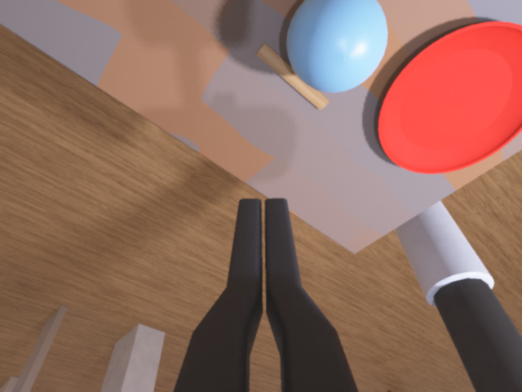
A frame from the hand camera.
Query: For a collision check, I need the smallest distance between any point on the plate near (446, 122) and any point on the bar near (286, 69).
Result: Roughly 4.4cm
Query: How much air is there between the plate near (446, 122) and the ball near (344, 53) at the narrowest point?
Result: Roughly 3.8cm
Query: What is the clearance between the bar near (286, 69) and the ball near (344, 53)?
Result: Roughly 1.5cm
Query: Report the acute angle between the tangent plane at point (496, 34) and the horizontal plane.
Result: Roughly 27°
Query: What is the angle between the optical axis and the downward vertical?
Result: Roughly 41°
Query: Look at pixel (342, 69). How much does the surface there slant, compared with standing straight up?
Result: Roughly 78°
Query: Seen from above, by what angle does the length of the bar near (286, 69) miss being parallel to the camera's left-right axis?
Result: Roughly 40°
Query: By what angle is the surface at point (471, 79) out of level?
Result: Roughly 0°
